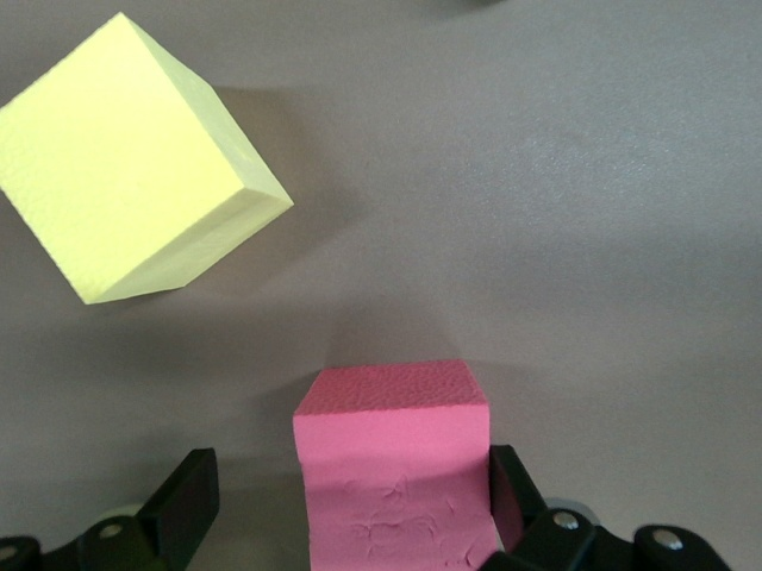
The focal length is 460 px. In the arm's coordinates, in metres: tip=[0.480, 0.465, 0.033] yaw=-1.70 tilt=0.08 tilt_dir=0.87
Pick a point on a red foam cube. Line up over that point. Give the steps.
Red foam cube: at (393, 458)
Spot straight below the gripper: (353, 454)
Error right in the image ≈ 0.015 m
Error up in the image ≈ 0.010 m
Image right, in the arm's axes = (cos(yaw), sin(yaw)) = (cos(-1.70), sin(-1.70)) = (-0.129, -0.992)
Image up, in the arm's axes = (-sin(yaw), cos(yaw)) = (0.992, -0.129)
Move = error right × image right + error up × image up = 0.015 × (-0.129, -0.992) + 0.010 × (0.992, -0.129) = (0.008, -0.016) m
Goal = tip + move = (0.480, 0.465) + (0.008, -0.016) = (0.488, 0.449) m
Distance to move = √(0.008² + (-0.016)²) = 0.018 m
Lined up already (within 0.02 m)? 0.018 < 0.02, so yes
